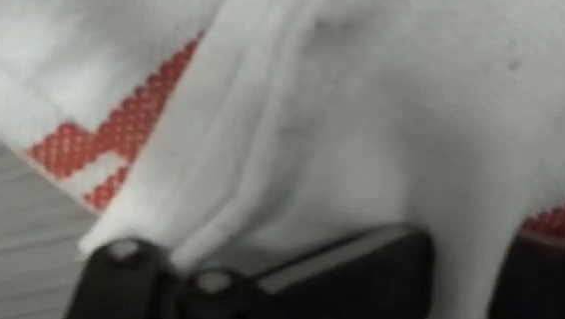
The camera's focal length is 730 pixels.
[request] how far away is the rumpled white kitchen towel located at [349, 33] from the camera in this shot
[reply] 5.0 inches
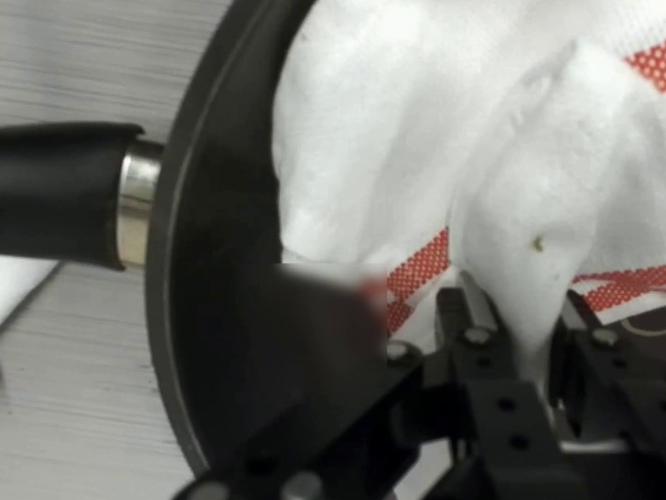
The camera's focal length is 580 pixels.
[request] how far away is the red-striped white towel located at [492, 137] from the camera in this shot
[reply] 5.4 inches
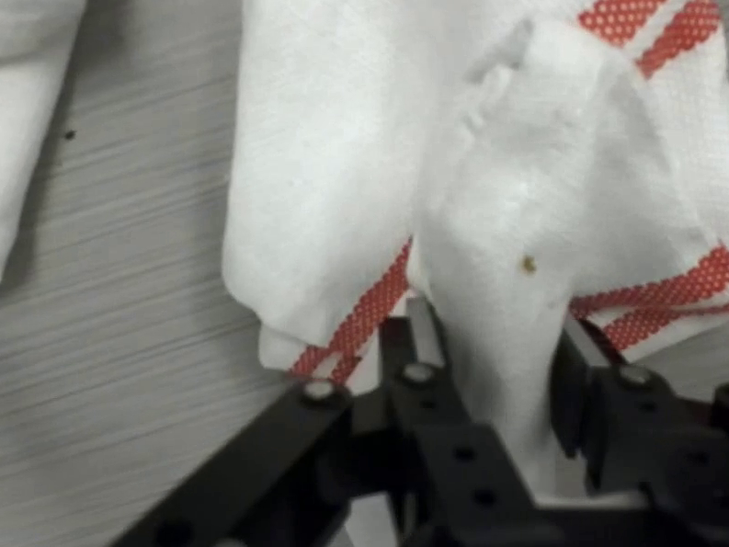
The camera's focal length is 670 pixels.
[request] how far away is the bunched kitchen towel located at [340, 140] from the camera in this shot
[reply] 6.1 inches
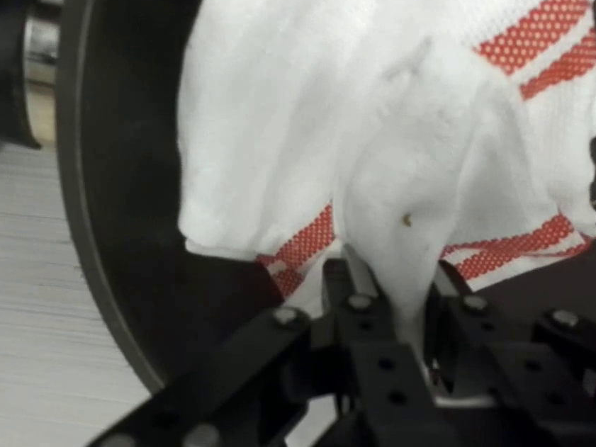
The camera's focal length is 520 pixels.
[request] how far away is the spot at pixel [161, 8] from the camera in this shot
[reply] 5.7 inches
